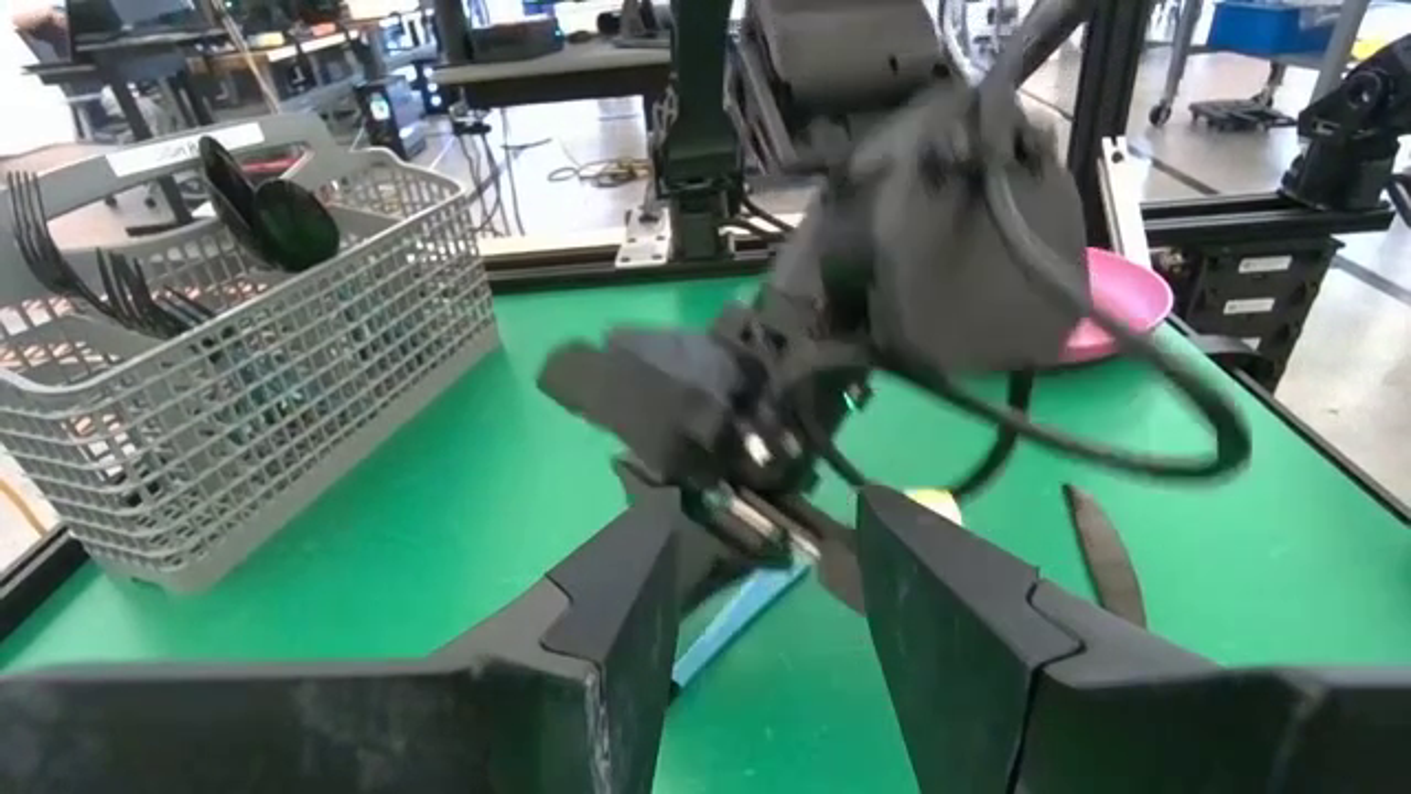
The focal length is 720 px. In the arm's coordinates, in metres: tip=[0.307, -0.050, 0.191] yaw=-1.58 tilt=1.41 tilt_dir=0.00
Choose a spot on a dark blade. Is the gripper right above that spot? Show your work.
Dark blade: at (1105, 552)
Going straight down, the gripper lands: below the image
Gap right in the image ≈ 0.165 m
Gap up in the image ≈ 0.178 m
Image right, in the arm's axes = (cos(yaw), sin(yaw)) = (cos(-1.58), sin(-1.58)) = (-0.009, -1.000)
Image up, in the arm's axes = (-sin(yaw), cos(yaw)) = (1.000, -0.009)
Move = gap right × image right + gap up × image up = 0.165 × (-0.009, -1.000) + 0.178 × (1.000, -0.009) = (0.177, -0.167) m
New position = tip + move = (0.307, -0.050) + (0.177, -0.167) = (0.484, -0.217) m
Distance to move = √(0.177² + (-0.167)²) = 0.243 m
Lined up (within 0.02 m)? 0.243 ≥ 0.02, so no
